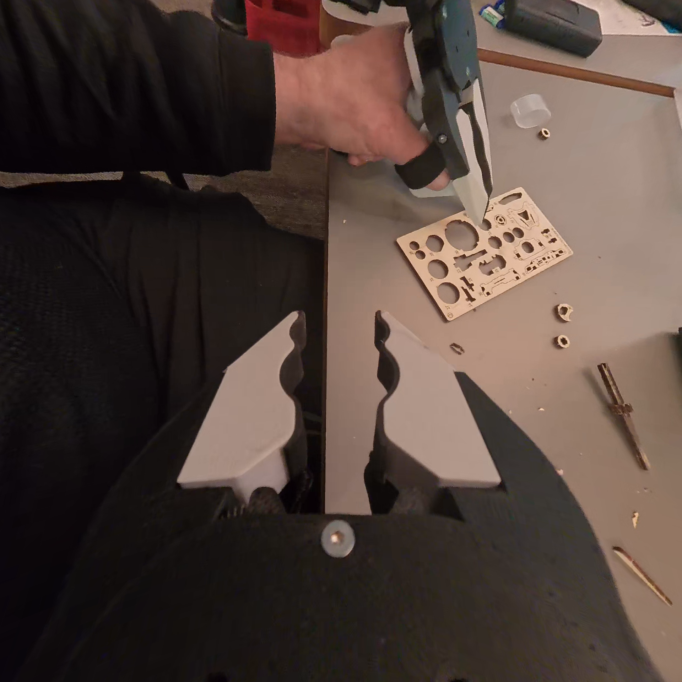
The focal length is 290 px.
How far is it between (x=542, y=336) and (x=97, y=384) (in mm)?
335

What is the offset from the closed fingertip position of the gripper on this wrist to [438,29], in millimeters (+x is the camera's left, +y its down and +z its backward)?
(-58, -172, -19)

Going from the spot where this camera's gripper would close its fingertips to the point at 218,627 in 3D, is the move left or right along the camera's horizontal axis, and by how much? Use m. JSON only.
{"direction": "left", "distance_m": 0.018}

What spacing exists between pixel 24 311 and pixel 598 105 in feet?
2.007

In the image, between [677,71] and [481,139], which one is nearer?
[481,139]

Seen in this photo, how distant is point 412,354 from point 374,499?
0.149m

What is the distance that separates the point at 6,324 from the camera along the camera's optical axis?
123 mm

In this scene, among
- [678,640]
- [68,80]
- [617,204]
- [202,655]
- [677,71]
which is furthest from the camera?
[677,71]

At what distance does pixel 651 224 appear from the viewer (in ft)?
1.066

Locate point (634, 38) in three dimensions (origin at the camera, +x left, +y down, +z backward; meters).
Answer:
(-0.433, -0.446, -0.422)

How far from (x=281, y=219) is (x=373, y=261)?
36.86 inches

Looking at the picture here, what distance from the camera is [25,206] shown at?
7.67 inches

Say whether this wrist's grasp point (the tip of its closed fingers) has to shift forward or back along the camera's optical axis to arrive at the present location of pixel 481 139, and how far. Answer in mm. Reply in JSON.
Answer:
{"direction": "forward", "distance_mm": 89}

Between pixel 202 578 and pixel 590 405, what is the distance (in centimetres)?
31.7

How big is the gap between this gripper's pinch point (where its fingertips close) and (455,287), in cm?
15.5

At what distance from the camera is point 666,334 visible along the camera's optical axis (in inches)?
11.22

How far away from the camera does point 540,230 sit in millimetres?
294

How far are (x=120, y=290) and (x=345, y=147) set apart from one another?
210 mm

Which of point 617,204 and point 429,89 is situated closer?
point 429,89

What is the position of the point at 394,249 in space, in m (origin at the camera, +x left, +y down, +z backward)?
(-0.049, -0.085, -0.265)

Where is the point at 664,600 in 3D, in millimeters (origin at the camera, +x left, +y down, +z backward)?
(-241, 193, -213)

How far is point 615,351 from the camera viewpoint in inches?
10.65

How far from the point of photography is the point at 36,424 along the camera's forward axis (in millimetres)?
120

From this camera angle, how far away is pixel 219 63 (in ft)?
0.637

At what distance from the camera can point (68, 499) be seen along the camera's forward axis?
0.409ft

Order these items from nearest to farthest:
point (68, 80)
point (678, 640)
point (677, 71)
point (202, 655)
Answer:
point (202, 655), point (68, 80), point (678, 640), point (677, 71)

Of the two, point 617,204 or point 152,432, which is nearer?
point 152,432
